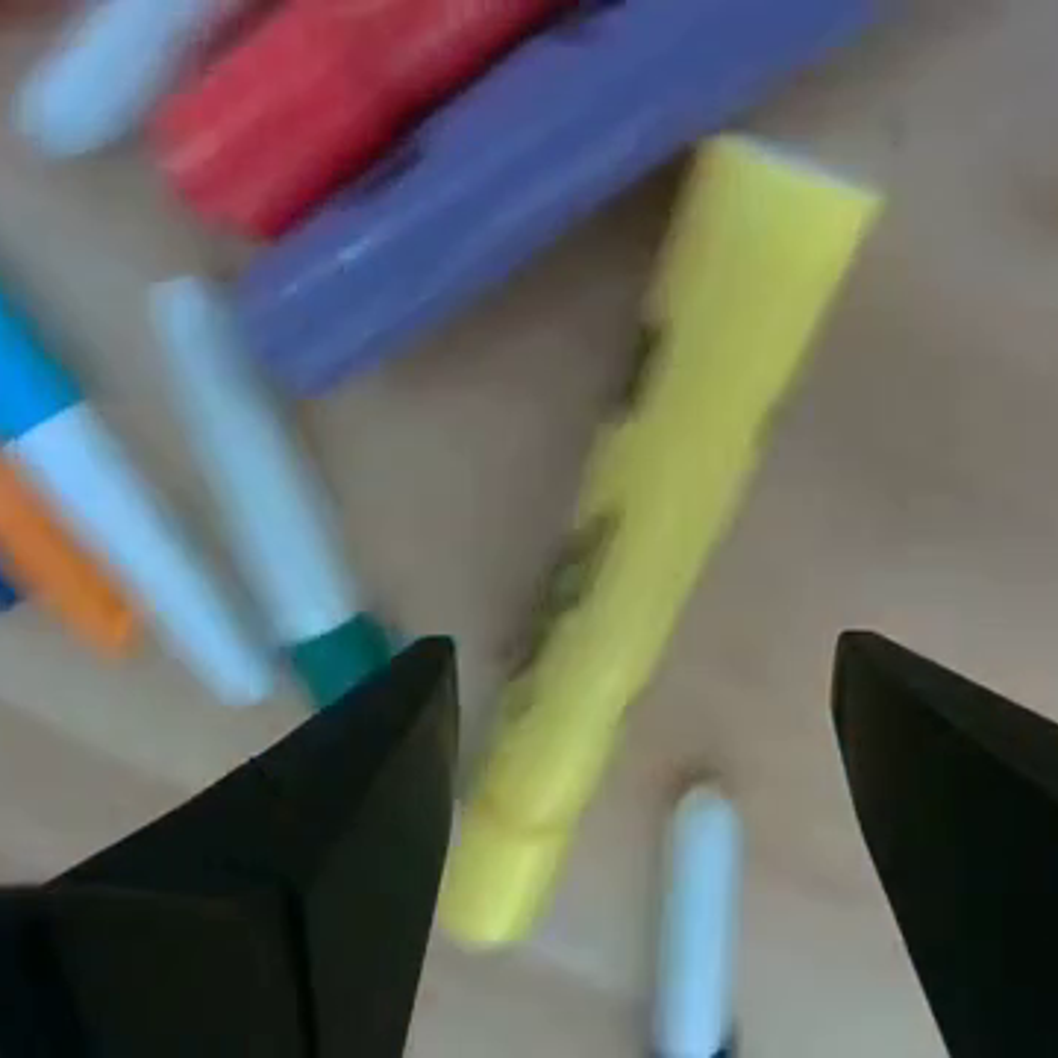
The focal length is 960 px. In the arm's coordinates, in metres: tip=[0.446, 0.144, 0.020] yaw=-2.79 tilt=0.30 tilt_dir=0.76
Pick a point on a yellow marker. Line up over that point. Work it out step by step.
Yellow marker: at (624, 530)
Spot straight below the gripper: (679, 643)
Offset right in the image ≈ -0.006 m
Offset up in the image ≈ 0.016 m
Image right, in the arm's axes = (cos(yaw), sin(yaw)) = (cos(-2.79), sin(-2.79)) = (-0.939, -0.344)
Image up, in the arm's axes = (-sin(yaw), cos(yaw)) = (0.344, -0.939)
Move = offset right * image right + offset up * image up = -0.006 * (-0.939, -0.344) + 0.016 * (0.344, -0.939) = (0.011, -0.013) m
Goal = tip + move = (0.446, 0.144) + (0.011, -0.013) = (0.457, 0.131) m
Length of the move = sqrt(0.011^2 + (-0.013)^2) = 0.017 m
Already lined up (within 0.02 m)? 0.017 < 0.02, so yes
